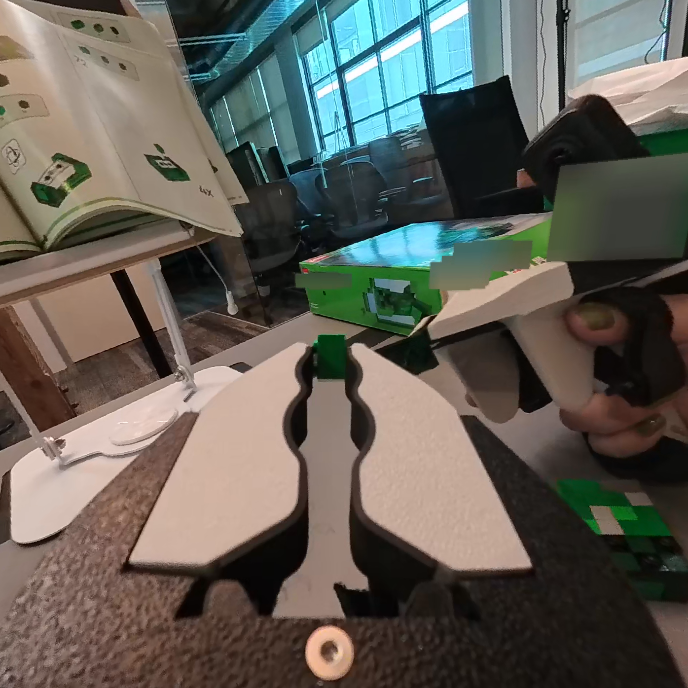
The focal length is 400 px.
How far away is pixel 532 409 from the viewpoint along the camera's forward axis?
0.209m

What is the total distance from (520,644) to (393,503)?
1.10 inches

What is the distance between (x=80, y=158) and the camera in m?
0.260

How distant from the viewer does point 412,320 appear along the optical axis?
415 mm

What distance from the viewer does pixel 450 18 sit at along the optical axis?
427.8 cm

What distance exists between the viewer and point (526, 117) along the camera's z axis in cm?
383.2

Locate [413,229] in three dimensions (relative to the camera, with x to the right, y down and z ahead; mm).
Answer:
(102, -166, 618)

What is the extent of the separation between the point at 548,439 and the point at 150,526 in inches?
9.44

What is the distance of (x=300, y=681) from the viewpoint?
1.71 inches

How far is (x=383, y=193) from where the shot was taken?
3.721 metres

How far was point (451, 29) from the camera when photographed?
4306 millimetres

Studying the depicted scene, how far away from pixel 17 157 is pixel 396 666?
33.7 cm

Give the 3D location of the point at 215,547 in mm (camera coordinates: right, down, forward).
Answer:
(-21, 34, 62)

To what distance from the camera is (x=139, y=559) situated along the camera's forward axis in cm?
6.0

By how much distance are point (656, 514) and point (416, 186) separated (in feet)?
12.940

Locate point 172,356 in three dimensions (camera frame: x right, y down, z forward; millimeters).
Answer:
(-1269, 111, 2885)

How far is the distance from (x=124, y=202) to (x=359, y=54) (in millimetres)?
6103
